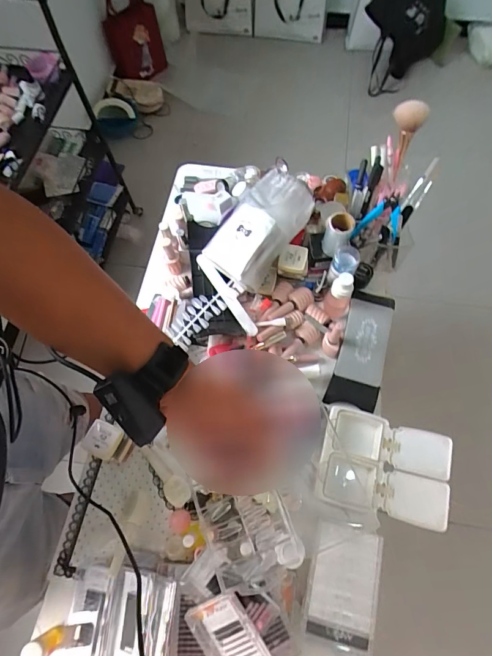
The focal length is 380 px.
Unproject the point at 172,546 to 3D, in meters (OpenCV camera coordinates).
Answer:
(-0.104, 0.307, 0.540)

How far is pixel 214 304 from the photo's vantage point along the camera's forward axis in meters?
0.621

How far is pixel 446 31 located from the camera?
1.807m

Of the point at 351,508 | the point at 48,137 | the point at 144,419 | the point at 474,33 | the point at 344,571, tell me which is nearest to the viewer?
the point at 144,419

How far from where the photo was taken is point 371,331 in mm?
623

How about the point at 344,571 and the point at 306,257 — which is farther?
the point at 306,257

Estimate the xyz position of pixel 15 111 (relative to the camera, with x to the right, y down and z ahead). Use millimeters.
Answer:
(-595, -559, 992)

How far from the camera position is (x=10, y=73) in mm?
1042

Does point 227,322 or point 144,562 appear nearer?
point 144,562

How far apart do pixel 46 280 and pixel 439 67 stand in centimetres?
231.0

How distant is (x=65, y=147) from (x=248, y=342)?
103.8 centimetres

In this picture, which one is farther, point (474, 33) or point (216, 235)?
point (474, 33)

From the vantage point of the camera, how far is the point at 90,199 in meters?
1.432

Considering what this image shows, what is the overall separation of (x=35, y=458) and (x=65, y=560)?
159 millimetres

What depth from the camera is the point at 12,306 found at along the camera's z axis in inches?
13.20

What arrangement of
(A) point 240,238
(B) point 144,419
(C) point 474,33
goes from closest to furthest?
(B) point 144,419 < (A) point 240,238 < (C) point 474,33

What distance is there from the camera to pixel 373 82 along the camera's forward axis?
1.892m

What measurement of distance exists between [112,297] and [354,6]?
227.3 cm

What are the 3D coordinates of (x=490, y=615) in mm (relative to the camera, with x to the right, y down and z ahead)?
(709, 835, 1114)

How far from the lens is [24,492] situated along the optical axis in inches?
21.66

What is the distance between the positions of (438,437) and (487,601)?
96.0cm

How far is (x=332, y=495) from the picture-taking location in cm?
55.1

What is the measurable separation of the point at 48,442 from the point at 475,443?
4.097 feet
